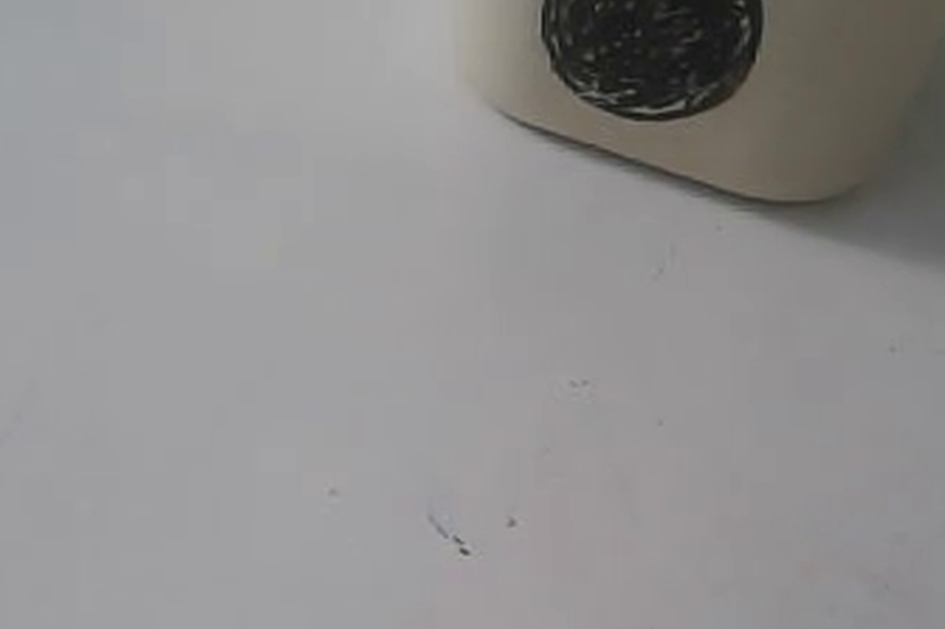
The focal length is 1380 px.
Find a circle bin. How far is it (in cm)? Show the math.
Location: (695, 77)
Edges: (461, 53), (932, 53)
Apparent size = 932 − 461 = 471 px
Actual size ≈ 13.4 cm
Distance from the camera = focal length × actual size ÷ apparent size = 1380 × 13.4 ÷ 471 = 39.3 cm
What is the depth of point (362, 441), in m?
0.305
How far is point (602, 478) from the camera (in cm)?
31.3
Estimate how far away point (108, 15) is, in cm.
42.5
